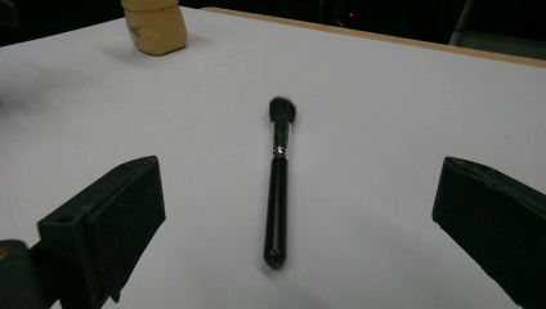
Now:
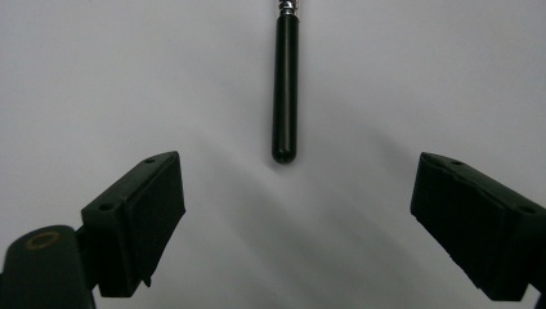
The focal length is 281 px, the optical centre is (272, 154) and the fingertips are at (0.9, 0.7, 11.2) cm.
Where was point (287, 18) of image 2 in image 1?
[279, 159]
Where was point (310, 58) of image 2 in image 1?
[299, 187]
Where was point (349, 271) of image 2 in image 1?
out of view
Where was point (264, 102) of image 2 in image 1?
[258, 221]
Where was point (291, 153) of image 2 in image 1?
[281, 256]
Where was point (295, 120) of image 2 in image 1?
[285, 227]
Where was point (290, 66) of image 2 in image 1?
[280, 188]
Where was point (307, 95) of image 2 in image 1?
[296, 213]
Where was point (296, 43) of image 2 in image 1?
[286, 175]
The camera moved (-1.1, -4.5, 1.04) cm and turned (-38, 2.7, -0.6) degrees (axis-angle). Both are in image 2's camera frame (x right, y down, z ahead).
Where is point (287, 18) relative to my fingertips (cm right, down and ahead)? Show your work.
Match in image 1: (279, 159)
Lens distortion: small
Without the rotation = (279, 159) rotated by (38, -2.7, 0.6) degrees = (266, -58)
Parallax in y = -58 - 18 = -76 px
Pixels from centre = -58 - 154 = -212 px
Depth = (focal length * move down - pixels from centre * move ahead) / parallax = (281 * (-4.5) - (-212) * 1.04) / (-76) = (-1264.5 - (-220.48)) / (-76) = -1044.02 / (-76) = 13.7 cm
Right of the camera = (x - centre x) * depth / focal length = (287 - 272) * 13.7 / 281 = 0.7 cm
Down from the camera = (y - centre y) * depth / focal length = (18 - 154) * 13.7 / 281 = -6.6 cm
Offset = (right, down, depth) - fingertips = (0.7, -6.6, 13.7) - (0.9, 0.7, 11.2) = (-0.2, -7.3, 2.5) cm
Between the fingers? no
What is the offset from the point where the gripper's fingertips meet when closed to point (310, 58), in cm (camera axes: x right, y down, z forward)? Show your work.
Match in image 1: (299, 187)
Lens distortion: small
Without the rotation = (299, 187) rotated by (38, -2.7, 0.6) degrees = (289, -16)
Parallax in y = -16 - 58 = -74 px
Pixels from centre = -16 - 154 = -170 px
Depth = (focal length * move down - pixels from centre * move ahead) / parallax = (281 * (-4.5) - (-170) * 1.04) / (-74) = (-1264.5 - (-176.8)) / (-74) = -1087.7 / (-74) = 14.7 cm
Right of the camera = (x - centre x) * depth / focal length = (310 - 272) * 14.7 / 281 = 2.0 cm
Down from the camera = (y - centre y) * depth / focal length = (58 - 154) * 14.7 / 281 = -5.0 cm
Offset = (right, down, depth) - fingertips = (2.0, -5.0, 14.7) - (0.9, 0.7, 11.2) = (1.1, -5.7, 3.5) cm
Between the fingers? no
